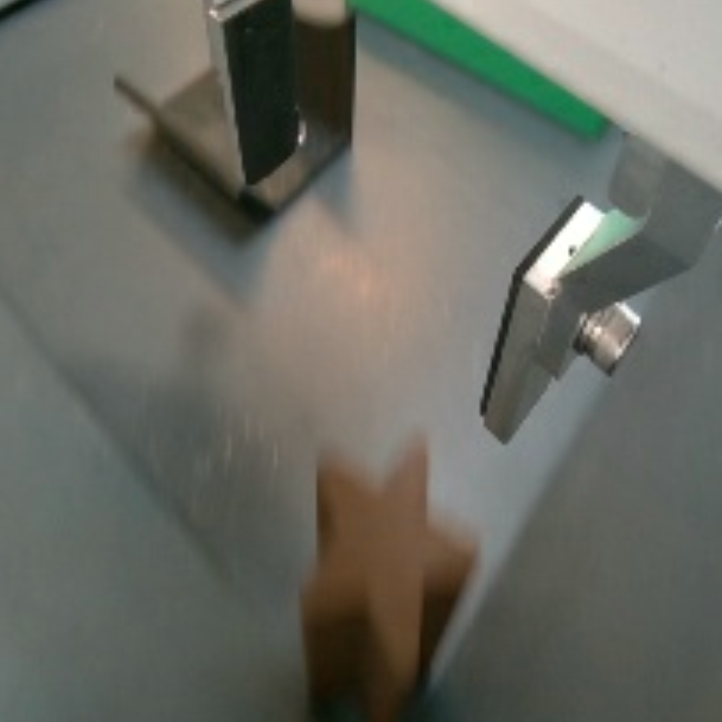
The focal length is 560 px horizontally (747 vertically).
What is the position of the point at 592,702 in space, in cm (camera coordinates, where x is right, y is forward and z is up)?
(7.7, 18.4, -8.6)

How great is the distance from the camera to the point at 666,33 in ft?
0.204

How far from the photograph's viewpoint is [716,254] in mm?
325

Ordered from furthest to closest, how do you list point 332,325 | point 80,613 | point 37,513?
point 332,325 > point 37,513 > point 80,613

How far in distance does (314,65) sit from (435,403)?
19.6cm

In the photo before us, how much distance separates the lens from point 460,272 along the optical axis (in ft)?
1.142

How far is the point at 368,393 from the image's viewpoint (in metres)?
0.306

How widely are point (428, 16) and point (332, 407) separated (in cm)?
27.4

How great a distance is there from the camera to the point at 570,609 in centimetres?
21.5

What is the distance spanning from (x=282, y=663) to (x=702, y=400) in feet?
0.672

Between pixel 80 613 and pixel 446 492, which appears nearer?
pixel 80 613

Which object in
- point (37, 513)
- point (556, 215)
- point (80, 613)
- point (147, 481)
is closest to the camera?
point (80, 613)

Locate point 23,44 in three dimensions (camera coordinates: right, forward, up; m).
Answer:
(-0.273, 0.441, 0.192)

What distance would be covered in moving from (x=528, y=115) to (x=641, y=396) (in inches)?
8.26

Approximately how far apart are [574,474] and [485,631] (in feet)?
0.246

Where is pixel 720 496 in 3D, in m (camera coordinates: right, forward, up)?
(0.135, 0.209, -0.038)

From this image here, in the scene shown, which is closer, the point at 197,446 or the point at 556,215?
the point at 197,446

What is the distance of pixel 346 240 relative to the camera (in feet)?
1.171

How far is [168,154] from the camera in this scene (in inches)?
15.23

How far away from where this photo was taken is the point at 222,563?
0.854 ft

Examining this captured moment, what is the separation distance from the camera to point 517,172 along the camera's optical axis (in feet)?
1.285

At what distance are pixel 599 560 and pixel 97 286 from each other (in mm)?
293

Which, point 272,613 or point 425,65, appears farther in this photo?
point 425,65
